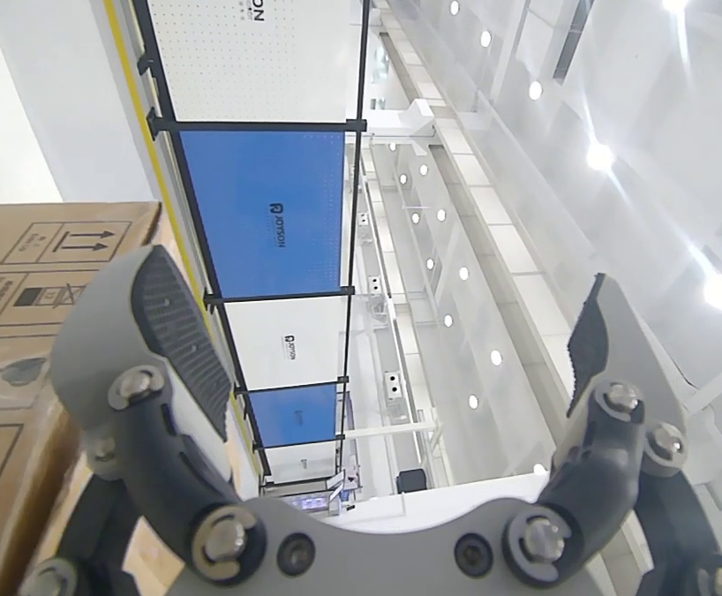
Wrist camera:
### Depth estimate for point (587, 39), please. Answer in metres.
7.457

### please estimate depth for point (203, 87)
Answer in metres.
2.106

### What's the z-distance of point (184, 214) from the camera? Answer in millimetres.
2710

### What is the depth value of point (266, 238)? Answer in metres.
2.919

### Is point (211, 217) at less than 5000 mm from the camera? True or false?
True

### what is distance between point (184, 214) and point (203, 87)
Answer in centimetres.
87.0

